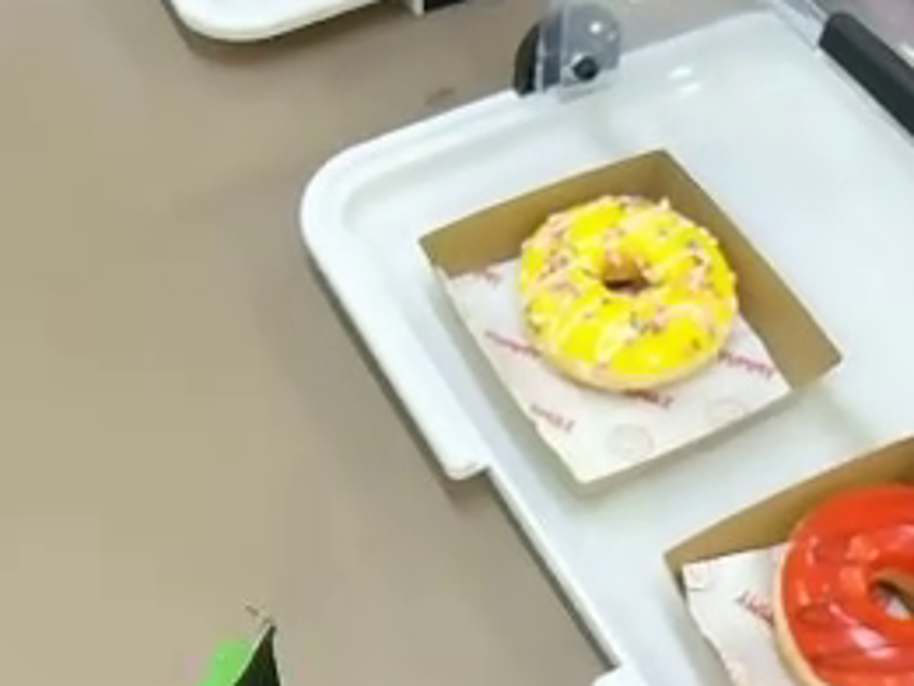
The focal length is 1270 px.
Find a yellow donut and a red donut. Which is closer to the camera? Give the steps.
Yellow donut: at (625, 288), depth: about 56.0 cm
Red donut: at (898, 596), depth: about 46.6 cm
Comparison: 46.6 < 56.0
Closer to the camera: red donut
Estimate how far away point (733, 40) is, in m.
0.660
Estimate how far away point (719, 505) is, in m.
0.506
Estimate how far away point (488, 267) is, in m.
0.562
